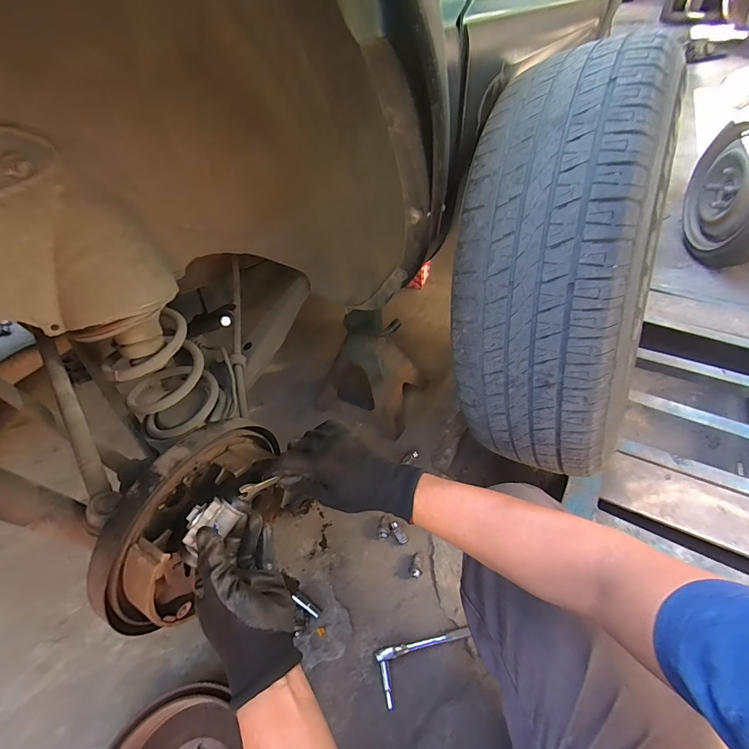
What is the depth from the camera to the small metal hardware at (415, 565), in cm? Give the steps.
Opposite edges: (413, 554), (416, 578)
Physical size across the view: about 5.0 cm
Size in the image = sqrt((416 - 413)^2 + (578 - 554)^2) = 24 px
Focal length: about 390 px
Depth = focal length * physical size / size in the image = 390 * 5.0 / 24 = 81.2 cm
